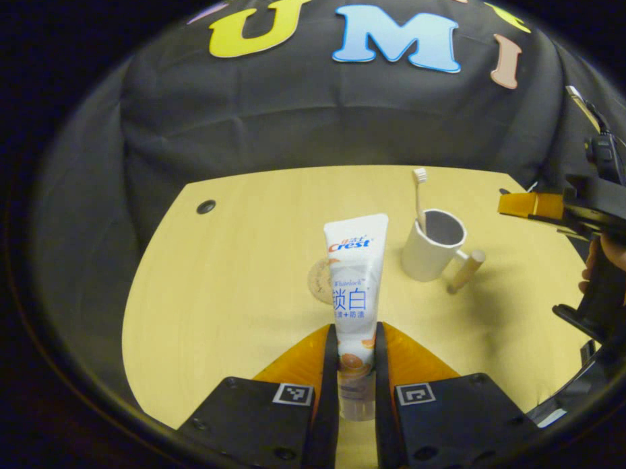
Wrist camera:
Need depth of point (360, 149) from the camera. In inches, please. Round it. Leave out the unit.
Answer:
23
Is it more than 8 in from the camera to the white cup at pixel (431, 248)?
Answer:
yes
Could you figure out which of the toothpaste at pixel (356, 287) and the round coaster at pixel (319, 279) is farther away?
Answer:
round coaster
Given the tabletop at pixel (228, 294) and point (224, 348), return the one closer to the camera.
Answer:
point (224, 348)
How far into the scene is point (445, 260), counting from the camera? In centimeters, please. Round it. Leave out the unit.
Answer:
28
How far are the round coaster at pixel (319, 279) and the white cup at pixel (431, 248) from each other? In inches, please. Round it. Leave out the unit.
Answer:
8
